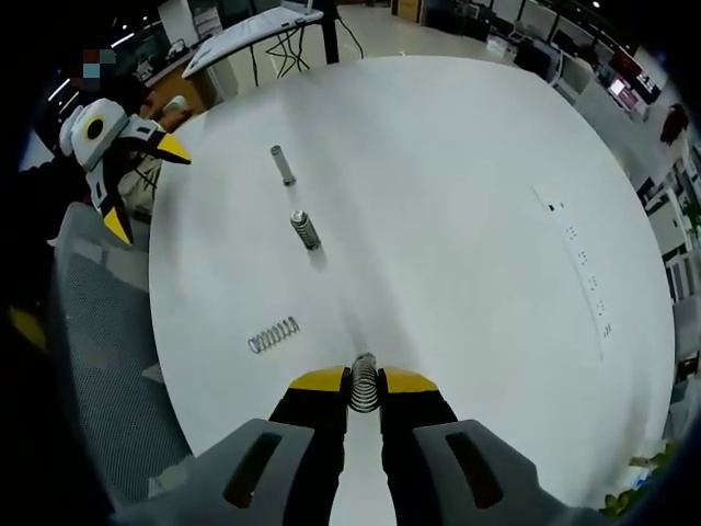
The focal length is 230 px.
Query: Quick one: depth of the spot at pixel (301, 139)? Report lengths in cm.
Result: The spot at pixel (301, 139) sits about 28.4cm away.
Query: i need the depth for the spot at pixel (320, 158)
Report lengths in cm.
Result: 27.1cm from the camera.
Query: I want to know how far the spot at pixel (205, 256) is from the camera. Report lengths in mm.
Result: It's roughly 235mm from the lens.
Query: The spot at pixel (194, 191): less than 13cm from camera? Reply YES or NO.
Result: NO
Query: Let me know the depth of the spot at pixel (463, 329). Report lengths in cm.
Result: It's roughly 20.6cm from the lens.
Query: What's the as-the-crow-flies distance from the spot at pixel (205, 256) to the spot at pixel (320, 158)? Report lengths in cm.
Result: Approximately 18.9cm.
